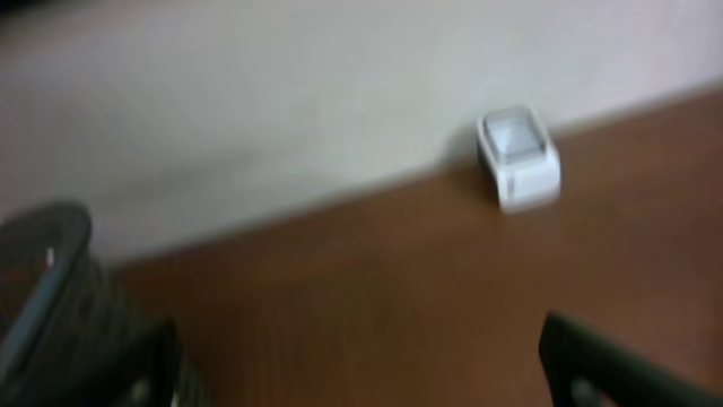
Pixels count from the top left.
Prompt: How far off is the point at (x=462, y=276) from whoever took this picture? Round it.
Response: I'd estimate 49 cm.

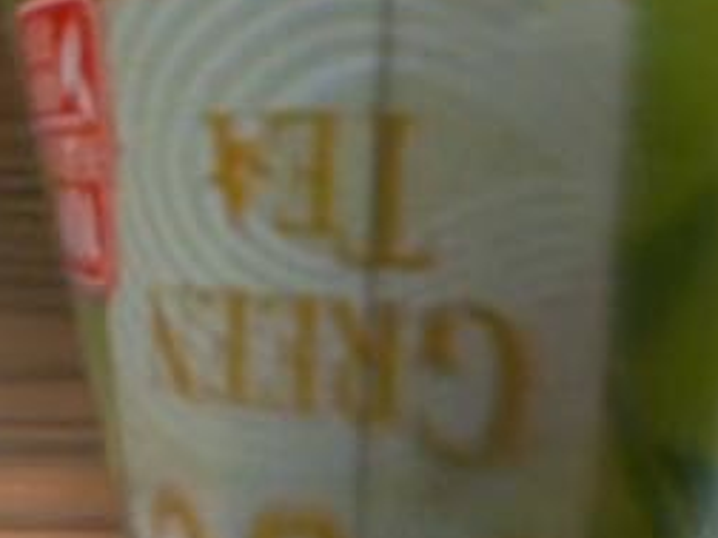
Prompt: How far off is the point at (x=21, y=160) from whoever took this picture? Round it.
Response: I'd estimate 10 cm.

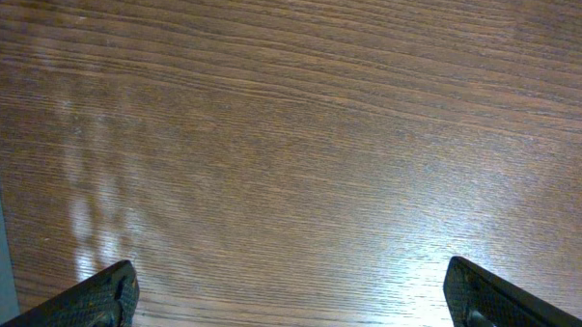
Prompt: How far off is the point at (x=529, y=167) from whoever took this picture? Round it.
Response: I'd estimate 19 cm.

